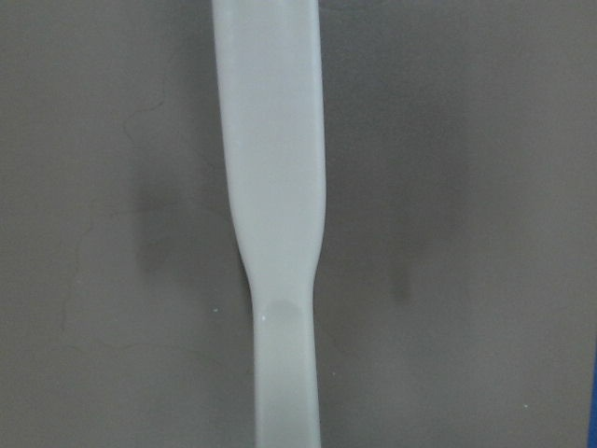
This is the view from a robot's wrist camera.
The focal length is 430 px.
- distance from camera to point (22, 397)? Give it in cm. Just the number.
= 23.1
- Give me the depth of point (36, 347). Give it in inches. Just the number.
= 9.0
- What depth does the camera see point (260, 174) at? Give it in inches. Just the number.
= 6.7
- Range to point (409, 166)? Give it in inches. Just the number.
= 8.6
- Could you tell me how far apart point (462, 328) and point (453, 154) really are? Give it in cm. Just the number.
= 9.1
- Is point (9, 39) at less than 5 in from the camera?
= no
